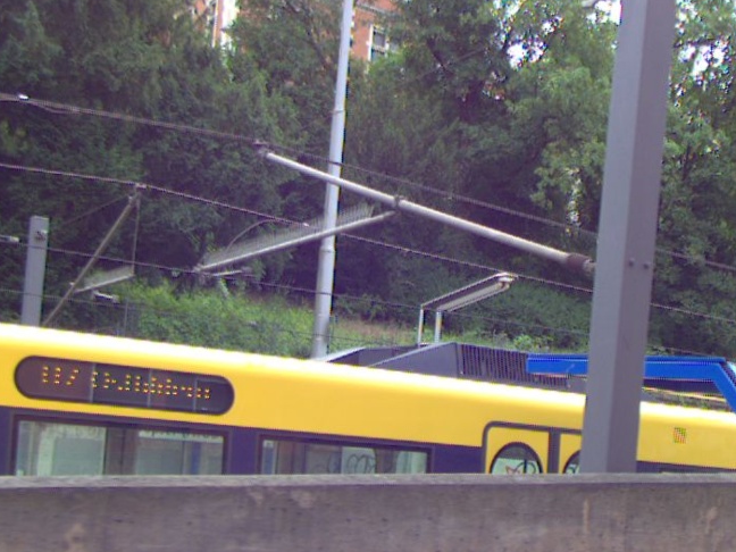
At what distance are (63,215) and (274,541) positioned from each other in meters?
20.9

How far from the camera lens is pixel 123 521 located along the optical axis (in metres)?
3.88

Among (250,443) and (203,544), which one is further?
(250,443)

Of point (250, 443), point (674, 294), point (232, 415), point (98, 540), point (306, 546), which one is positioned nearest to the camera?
point (98, 540)

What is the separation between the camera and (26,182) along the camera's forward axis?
75.9 feet

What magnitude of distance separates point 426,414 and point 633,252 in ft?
10.7

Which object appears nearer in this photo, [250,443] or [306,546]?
[306,546]

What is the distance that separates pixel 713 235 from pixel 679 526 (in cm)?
4274

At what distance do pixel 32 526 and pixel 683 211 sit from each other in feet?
123

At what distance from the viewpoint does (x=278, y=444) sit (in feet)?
34.2

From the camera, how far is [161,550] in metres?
3.95

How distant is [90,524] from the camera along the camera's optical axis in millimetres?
3802

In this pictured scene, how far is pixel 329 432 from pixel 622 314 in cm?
308

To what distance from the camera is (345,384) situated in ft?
26.6

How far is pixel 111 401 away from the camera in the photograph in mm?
7156

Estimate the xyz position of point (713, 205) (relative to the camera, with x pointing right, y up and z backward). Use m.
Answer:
(12.64, 2.42, -41.72)

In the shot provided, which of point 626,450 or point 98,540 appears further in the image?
point 626,450

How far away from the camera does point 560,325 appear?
122 feet

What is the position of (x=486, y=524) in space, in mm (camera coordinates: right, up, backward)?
(509, -1019, -4695)

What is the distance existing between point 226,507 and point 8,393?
3272 mm

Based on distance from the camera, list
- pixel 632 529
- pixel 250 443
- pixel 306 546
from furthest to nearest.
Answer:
pixel 250 443, pixel 632 529, pixel 306 546

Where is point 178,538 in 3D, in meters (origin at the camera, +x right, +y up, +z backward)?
(-0.69, -0.91, -3.96)

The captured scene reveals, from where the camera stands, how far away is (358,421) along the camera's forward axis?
320 inches
